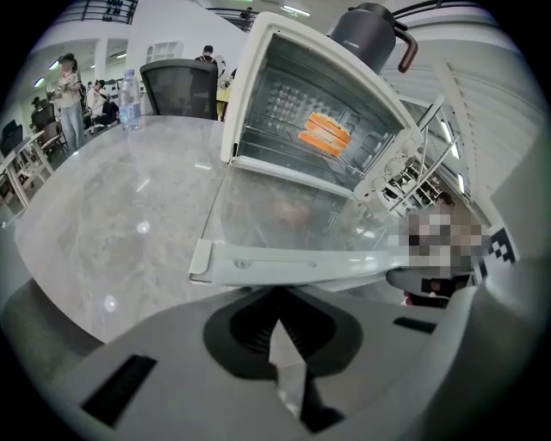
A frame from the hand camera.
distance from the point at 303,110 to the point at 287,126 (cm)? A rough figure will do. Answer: 8
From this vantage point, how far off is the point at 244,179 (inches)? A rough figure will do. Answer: 10
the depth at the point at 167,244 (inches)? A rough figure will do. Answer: 5
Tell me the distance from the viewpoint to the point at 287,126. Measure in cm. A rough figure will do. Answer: 38
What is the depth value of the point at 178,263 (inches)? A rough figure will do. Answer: 5
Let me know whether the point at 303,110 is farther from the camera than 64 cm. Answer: no
